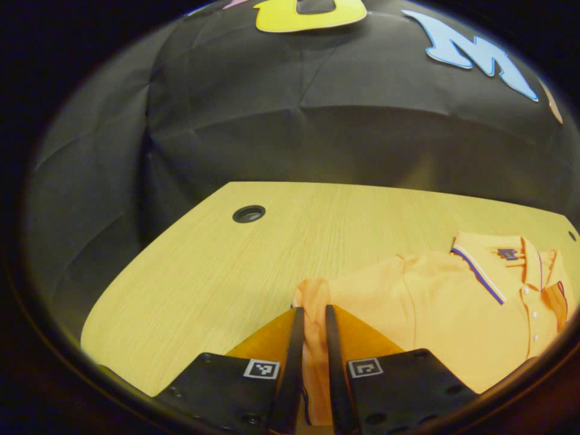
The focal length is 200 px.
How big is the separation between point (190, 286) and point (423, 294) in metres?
0.24

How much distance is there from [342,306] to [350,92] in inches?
16.16

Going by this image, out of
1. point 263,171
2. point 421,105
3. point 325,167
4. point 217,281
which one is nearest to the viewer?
point 217,281

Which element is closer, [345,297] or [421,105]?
[345,297]

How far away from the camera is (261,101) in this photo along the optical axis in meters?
0.38

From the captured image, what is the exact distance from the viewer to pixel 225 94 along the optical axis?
15.50 inches

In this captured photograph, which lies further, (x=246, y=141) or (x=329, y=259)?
(x=246, y=141)

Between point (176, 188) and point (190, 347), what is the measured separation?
0.68 meters

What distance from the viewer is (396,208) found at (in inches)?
11.15

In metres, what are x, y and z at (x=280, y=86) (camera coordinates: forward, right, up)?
(0.342, -0.035, 0.336)

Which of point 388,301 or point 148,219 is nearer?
point 388,301

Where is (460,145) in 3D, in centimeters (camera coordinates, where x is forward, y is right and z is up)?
(25.7, 34.5, 17.7)

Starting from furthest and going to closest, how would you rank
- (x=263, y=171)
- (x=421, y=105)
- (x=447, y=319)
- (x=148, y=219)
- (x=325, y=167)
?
(x=148, y=219)
(x=263, y=171)
(x=325, y=167)
(x=421, y=105)
(x=447, y=319)

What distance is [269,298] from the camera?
0.17m

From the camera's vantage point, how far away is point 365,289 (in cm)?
15.8

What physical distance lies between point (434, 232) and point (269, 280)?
22.9 centimetres

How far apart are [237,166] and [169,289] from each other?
0.41 metres

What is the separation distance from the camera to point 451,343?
0.08 meters

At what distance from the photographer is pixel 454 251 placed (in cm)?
16.6

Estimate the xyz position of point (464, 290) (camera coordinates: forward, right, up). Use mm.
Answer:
(118, 169, -83)

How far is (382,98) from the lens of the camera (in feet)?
0.91

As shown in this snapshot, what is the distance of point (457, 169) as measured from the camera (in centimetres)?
28.7

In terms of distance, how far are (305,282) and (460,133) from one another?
0.43 m
